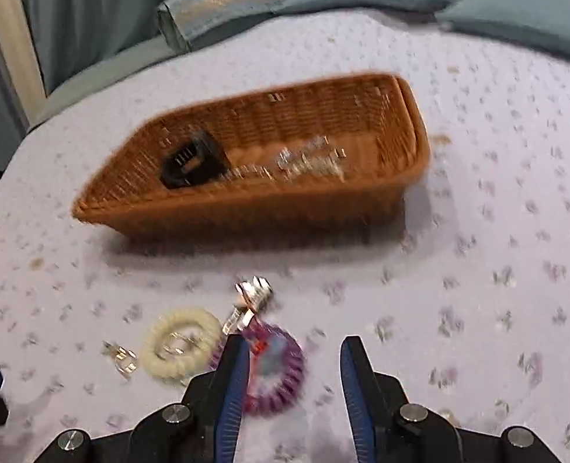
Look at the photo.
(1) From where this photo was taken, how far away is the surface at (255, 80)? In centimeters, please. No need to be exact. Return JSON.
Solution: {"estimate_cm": 59}
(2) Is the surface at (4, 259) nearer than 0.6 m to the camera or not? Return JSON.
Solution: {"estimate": true}
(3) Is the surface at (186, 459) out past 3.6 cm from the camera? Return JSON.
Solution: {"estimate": true}
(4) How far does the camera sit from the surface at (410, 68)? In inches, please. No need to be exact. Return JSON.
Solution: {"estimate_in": 21}
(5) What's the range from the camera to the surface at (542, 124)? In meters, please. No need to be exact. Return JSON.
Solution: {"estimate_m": 0.33}
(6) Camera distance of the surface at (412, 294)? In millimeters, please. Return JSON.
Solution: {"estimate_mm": 198}
